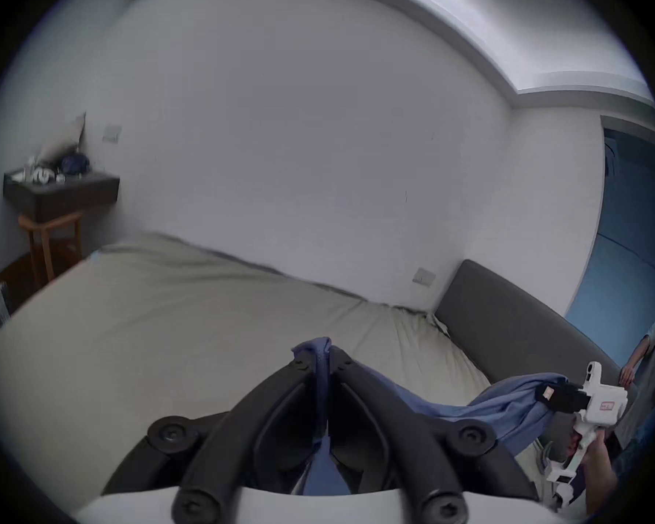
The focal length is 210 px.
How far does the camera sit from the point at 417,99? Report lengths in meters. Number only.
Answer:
0.862
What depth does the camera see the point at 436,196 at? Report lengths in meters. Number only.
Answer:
1.102
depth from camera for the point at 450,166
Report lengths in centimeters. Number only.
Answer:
104.0
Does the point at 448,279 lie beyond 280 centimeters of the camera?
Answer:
No.
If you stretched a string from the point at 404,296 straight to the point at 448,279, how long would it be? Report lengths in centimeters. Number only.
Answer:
37.2
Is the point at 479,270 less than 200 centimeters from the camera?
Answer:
Yes.
